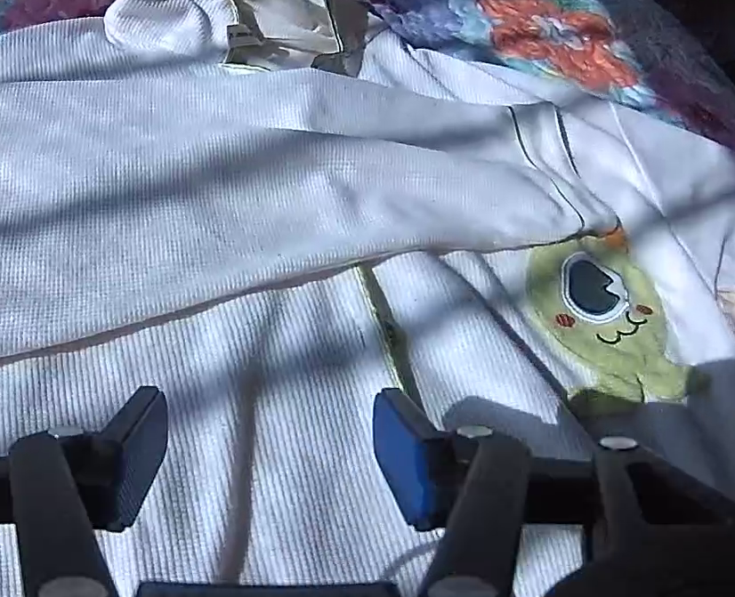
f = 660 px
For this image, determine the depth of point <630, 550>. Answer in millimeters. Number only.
70

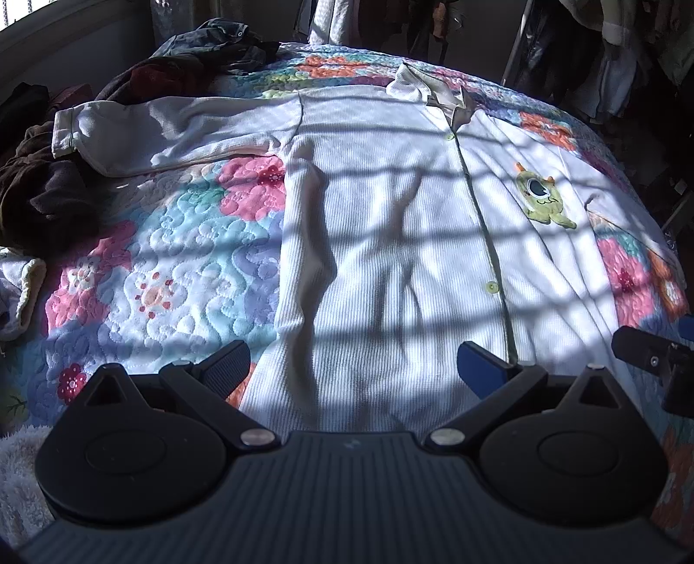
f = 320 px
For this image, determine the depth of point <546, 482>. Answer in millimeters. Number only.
41

